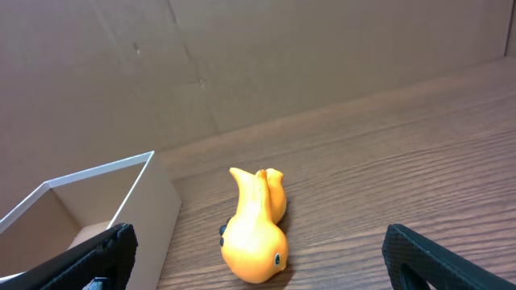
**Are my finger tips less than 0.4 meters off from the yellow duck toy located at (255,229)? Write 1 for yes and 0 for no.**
1

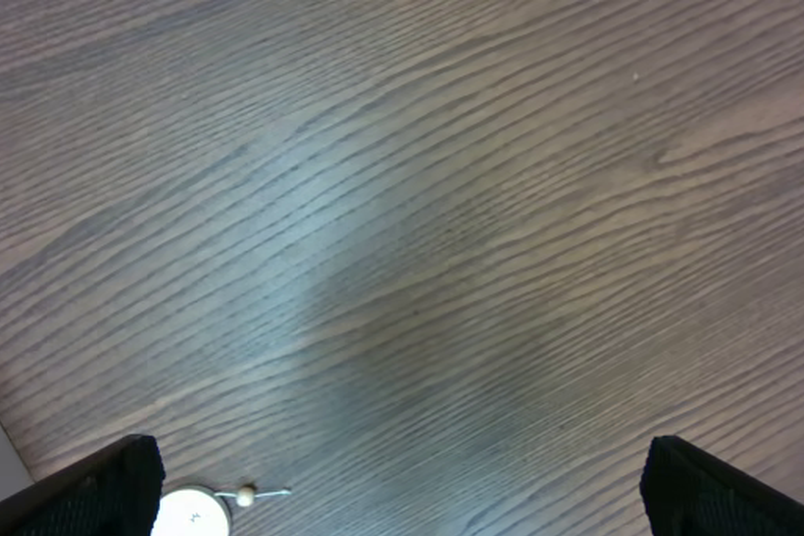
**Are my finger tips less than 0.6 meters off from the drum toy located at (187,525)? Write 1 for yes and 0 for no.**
1

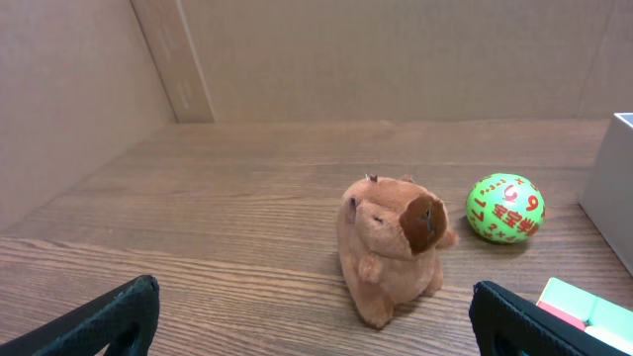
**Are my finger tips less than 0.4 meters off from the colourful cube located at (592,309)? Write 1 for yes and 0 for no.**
1

